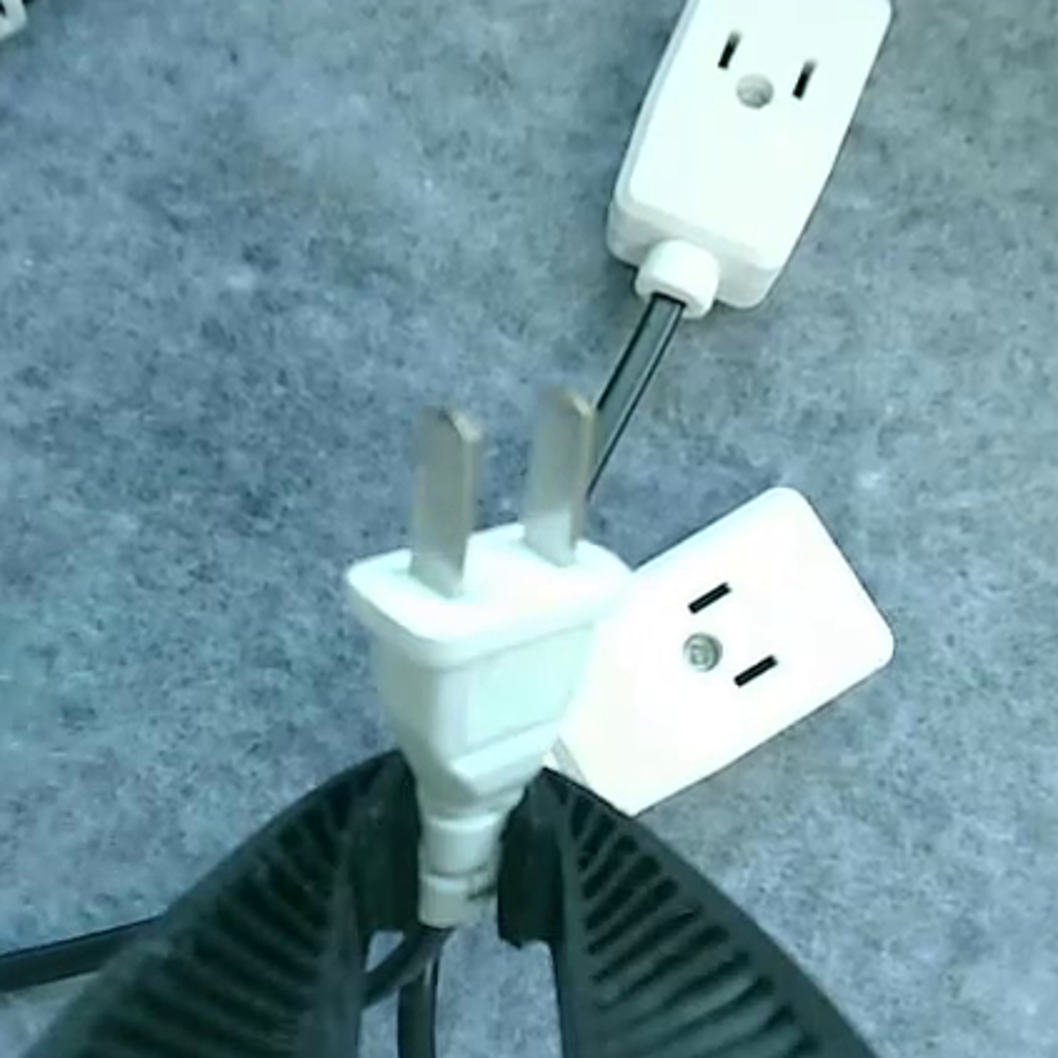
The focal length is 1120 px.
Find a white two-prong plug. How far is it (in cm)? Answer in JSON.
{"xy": [481, 621], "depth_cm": 9.9}
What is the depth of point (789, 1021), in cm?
9.0
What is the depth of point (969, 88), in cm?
18.7
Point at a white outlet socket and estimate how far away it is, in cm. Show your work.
Location: (749, 624)
Opposite edges: (644, 565), (755, 746)
Span in pixels = √((755 − 644)² + (746 − 565)²) = 212 px
Actual span ≈ 2.9 cm
Depth = focal length × actual span / span in pixels = 1120 × 2.9 / 212 = 15.3 cm
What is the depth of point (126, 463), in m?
0.17
